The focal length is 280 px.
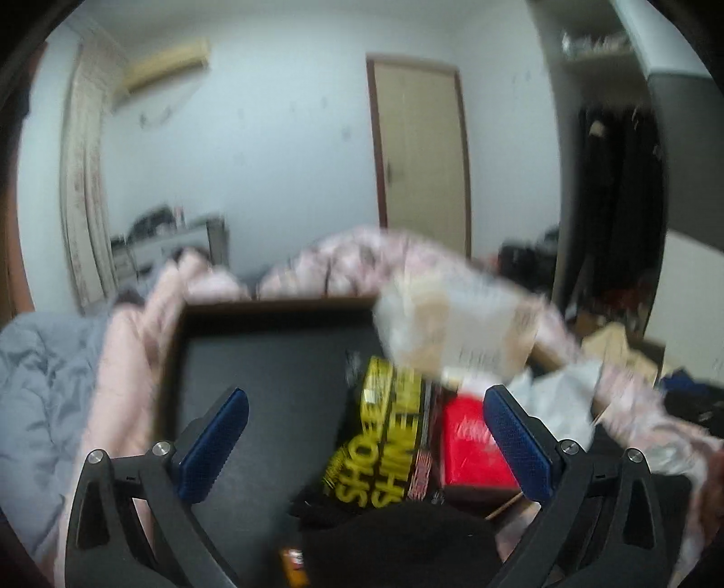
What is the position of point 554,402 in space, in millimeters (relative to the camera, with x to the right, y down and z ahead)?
(139, 68, 163)

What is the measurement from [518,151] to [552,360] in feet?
6.590

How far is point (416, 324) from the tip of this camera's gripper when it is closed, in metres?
0.072

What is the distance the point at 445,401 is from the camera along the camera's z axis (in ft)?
0.477

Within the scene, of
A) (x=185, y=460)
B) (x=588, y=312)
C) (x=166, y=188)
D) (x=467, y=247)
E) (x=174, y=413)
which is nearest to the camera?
(x=185, y=460)

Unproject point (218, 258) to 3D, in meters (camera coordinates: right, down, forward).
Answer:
(-0.912, -0.319, 1.566)

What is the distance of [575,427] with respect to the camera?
0.466 feet

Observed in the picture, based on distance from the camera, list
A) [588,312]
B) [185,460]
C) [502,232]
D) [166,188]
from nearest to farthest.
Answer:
1. [185,460]
2. [588,312]
3. [166,188]
4. [502,232]

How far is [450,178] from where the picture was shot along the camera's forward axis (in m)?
2.098

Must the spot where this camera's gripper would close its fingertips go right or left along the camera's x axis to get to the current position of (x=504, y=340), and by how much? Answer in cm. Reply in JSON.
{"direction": "right", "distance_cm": 11.0}

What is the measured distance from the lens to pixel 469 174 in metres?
2.137

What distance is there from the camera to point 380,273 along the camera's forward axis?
47.7cm

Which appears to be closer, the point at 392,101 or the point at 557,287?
the point at 557,287

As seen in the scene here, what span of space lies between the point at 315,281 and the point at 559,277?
112.7 centimetres

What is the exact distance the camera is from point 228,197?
1654mm

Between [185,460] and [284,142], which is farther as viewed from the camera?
[284,142]

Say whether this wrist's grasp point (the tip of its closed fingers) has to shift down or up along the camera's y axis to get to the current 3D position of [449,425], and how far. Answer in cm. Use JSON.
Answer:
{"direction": "down", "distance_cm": 2.5}

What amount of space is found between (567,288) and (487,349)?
4.075ft

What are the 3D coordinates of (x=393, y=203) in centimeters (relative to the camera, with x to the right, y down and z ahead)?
(22.8, -82.1, 205.7)

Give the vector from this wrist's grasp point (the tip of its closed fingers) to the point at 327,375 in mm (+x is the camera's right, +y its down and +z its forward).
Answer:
(-28, 15, 76)

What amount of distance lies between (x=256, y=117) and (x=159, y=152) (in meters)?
0.738

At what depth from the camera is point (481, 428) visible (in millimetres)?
128

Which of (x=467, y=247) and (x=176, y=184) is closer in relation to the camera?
(x=176, y=184)

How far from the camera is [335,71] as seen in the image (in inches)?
59.11

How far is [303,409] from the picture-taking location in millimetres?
179

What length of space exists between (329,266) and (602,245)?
115.5 cm

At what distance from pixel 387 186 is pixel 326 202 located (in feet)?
1.579
